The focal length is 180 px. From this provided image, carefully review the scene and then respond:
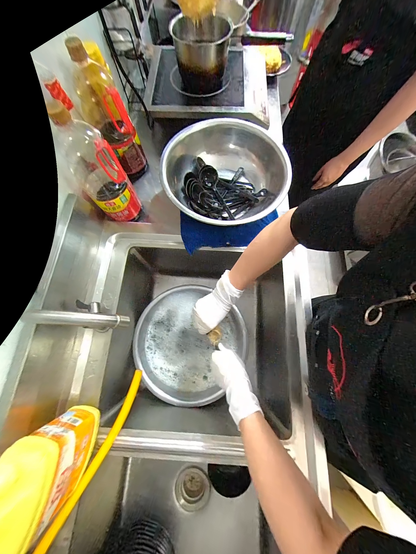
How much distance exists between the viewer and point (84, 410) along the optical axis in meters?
0.39

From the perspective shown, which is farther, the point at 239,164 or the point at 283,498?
the point at 239,164

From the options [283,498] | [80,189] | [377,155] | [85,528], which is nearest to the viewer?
[283,498]

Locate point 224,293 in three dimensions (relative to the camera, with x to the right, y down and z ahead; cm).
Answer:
(3.8, 3.8, 43.4)

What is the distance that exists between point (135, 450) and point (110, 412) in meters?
0.12

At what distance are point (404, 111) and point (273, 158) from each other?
32.0cm

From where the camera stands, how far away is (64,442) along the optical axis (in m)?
0.30

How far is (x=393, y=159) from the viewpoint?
3.909 ft

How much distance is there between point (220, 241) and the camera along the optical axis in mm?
578

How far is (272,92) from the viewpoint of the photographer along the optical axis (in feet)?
2.45

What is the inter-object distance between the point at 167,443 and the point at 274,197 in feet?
2.33

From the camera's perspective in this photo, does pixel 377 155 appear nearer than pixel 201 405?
No

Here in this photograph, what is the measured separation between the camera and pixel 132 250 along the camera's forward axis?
55.7cm

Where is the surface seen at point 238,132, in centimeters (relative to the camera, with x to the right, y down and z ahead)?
(9.4, -44.4, 56.7)

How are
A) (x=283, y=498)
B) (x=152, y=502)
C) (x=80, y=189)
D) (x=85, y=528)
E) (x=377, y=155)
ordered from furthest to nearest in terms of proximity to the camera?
(x=377, y=155), (x=152, y=502), (x=85, y=528), (x=80, y=189), (x=283, y=498)

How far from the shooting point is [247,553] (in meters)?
0.58

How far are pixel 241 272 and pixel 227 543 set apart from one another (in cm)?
90.4

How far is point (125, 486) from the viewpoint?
609 mm

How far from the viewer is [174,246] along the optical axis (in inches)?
21.39

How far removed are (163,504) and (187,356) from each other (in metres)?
0.47

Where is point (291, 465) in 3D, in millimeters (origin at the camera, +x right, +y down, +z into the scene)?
(116, 263, 258)

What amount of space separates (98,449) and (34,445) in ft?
0.63
